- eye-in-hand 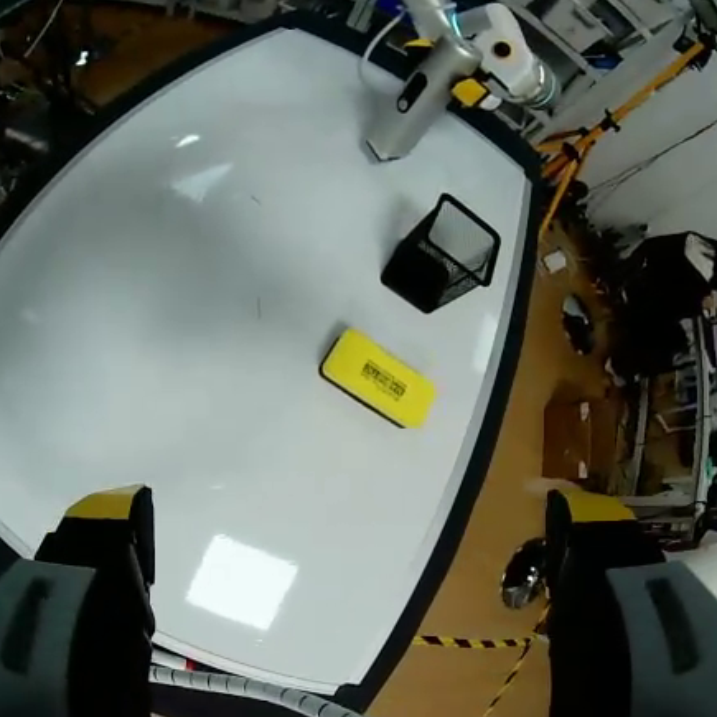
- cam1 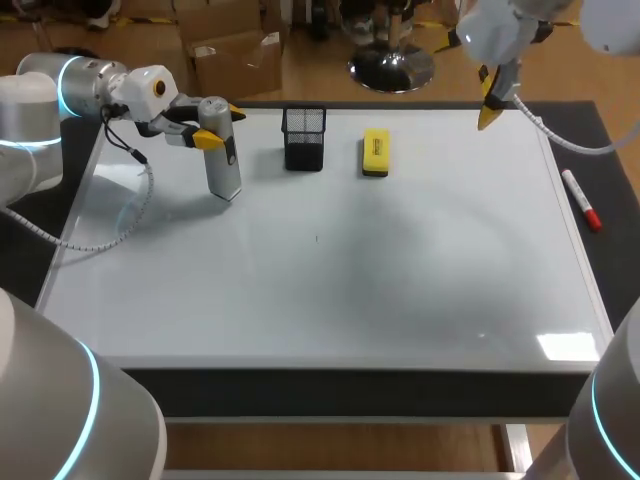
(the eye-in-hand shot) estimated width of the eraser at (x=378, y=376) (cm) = 5
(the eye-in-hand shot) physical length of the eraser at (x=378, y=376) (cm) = 11
